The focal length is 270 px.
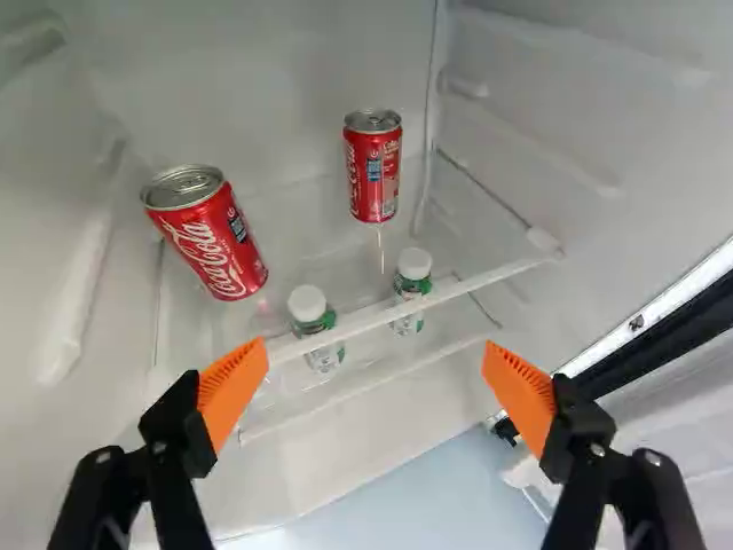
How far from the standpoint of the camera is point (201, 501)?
0.231 metres

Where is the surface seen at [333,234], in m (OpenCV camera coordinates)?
(-0.076, -0.090, 0.476)

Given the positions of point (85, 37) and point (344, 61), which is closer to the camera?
point (85, 37)

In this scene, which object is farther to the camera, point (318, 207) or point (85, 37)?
point (318, 207)

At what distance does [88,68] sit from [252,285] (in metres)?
0.250

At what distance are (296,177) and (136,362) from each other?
28.8cm

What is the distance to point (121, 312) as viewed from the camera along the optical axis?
0.195 meters

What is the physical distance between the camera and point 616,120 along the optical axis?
8.21 inches

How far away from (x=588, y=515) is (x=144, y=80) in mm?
439

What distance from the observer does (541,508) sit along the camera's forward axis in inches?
17.00

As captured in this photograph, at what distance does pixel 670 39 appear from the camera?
163mm

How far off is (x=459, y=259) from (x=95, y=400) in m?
0.452

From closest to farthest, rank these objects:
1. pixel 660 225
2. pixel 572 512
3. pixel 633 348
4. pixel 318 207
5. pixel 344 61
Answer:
pixel 572 512, pixel 660 225, pixel 633 348, pixel 344 61, pixel 318 207

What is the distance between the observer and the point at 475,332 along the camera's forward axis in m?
0.440

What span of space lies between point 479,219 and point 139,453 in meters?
0.408

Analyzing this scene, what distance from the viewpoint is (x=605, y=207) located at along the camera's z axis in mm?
239

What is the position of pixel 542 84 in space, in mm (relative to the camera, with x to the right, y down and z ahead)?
(154, -189, 251)

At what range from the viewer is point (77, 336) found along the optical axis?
0.480 feet

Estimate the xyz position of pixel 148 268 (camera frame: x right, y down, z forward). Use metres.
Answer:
(-0.211, -0.016, 0.249)

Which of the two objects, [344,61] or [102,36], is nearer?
[102,36]

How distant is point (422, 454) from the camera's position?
50.7cm

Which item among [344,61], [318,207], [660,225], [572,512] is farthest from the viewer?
[318,207]

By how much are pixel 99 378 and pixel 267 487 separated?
320 millimetres
